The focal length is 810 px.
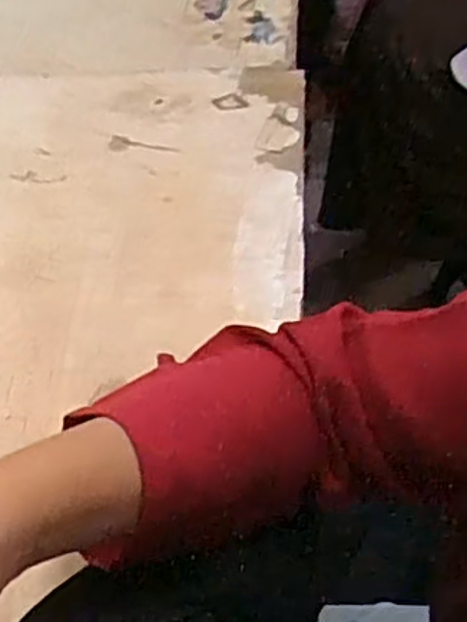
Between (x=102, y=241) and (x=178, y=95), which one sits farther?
(x=178, y=95)

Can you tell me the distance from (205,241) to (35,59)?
0.30 metres

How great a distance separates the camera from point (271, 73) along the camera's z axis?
0.74 m

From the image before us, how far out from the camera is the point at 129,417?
15.12 inches

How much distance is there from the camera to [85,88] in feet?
2.46

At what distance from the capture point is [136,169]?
0.66 meters

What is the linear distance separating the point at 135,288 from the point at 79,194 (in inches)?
4.48

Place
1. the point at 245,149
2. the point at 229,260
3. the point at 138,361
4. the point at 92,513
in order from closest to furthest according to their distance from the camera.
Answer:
1. the point at 92,513
2. the point at 138,361
3. the point at 229,260
4. the point at 245,149

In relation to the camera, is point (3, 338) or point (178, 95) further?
point (178, 95)

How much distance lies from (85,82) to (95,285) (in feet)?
0.88

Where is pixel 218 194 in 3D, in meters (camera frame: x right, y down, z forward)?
(-0.012, -0.088, 0.627)

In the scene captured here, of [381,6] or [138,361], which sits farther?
[381,6]

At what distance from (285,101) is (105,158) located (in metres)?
0.16

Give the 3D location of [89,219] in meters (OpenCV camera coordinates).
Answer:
(-0.110, -0.069, 0.621)

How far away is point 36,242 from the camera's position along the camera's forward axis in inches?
23.78

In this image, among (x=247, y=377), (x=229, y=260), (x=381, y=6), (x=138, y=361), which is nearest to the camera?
(x=247, y=377)

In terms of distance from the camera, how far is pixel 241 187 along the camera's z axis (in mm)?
635

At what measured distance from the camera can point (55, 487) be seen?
0.29 m

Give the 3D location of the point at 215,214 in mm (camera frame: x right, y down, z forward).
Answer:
(-14, -71, 611)

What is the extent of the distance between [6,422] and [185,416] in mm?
155

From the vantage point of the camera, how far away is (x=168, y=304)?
1.829 ft

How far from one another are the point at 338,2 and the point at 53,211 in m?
0.61

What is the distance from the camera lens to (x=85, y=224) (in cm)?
61.7
